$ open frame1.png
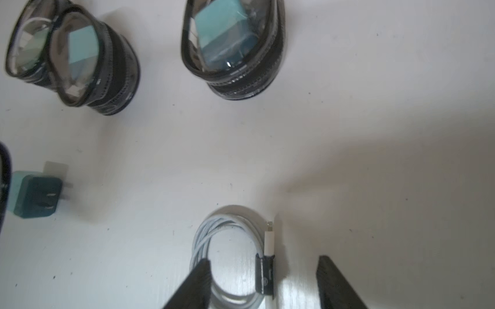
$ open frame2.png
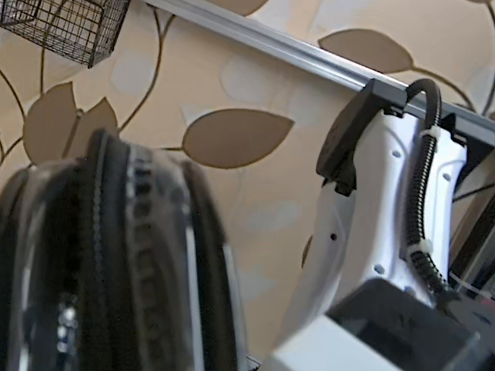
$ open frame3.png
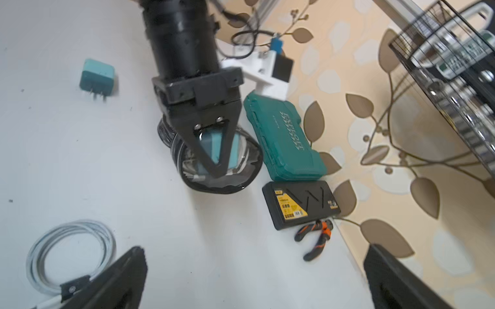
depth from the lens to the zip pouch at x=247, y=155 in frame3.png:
0.306 meters.
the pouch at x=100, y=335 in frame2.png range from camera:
0.073 meters.
